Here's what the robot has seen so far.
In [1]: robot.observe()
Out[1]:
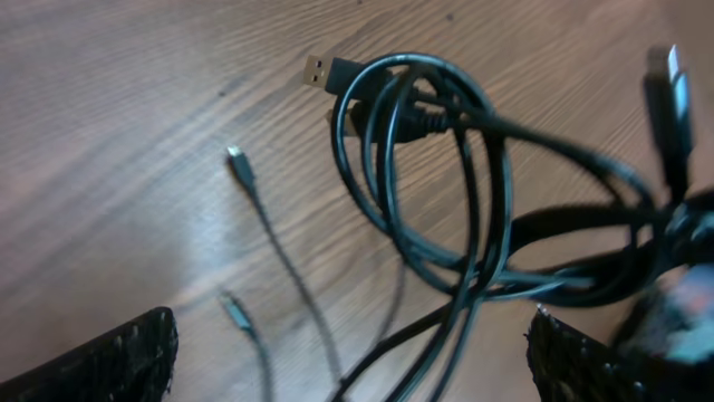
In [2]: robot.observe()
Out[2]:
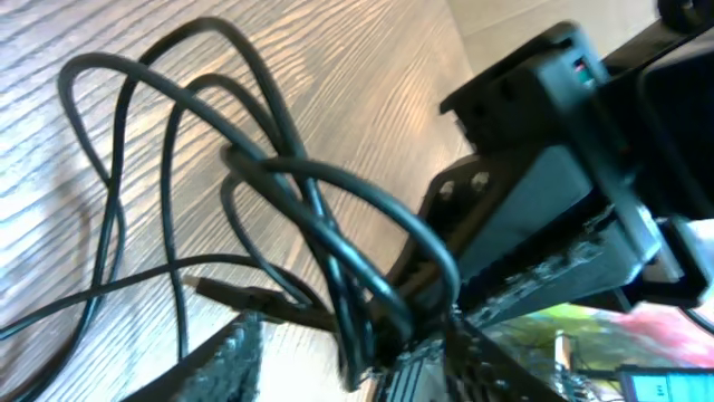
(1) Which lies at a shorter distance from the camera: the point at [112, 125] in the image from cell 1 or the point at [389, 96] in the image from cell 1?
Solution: point at [389, 96] in the image from cell 1
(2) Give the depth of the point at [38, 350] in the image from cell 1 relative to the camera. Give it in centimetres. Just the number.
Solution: 22.2
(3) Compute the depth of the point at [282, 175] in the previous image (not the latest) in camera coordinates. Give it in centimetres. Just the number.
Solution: 30.3
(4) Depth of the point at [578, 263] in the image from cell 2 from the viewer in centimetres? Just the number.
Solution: 10.3
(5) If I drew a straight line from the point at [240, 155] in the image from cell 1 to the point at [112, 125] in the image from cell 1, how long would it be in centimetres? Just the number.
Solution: 8.9
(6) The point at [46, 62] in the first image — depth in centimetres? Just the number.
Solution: 24.1
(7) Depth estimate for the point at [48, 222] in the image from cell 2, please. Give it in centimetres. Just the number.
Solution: 20.0
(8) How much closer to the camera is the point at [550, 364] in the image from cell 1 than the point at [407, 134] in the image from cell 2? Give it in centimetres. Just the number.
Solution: 46.8
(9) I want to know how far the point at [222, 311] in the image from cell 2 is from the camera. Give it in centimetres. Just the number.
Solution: 27.7
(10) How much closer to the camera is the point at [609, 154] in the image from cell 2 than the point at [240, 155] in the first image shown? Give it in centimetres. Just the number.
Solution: 18.3
